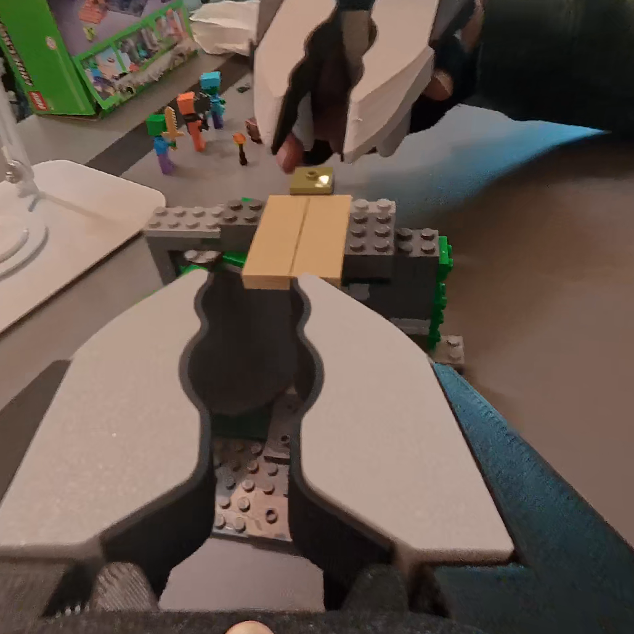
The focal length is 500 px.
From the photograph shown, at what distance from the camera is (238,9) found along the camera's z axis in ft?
1.88

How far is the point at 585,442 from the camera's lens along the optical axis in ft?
0.69

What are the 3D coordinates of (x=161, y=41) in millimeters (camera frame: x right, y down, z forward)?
(-175, -304, 528)

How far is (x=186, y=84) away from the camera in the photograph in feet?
1.72

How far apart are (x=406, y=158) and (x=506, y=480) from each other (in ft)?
1.10

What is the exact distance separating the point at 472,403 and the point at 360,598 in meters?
0.04

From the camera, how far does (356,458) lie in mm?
77

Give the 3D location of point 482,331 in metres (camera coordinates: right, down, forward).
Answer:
(0.078, 0.007, 0.255)

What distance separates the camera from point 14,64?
0.46 meters

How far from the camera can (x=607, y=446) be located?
210 millimetres

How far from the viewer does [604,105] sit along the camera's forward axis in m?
0.33

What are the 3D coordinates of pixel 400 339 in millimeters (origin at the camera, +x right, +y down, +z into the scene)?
(16, 4, 104)

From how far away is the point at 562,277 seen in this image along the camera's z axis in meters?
0.28

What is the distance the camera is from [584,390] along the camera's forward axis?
22.9 cm
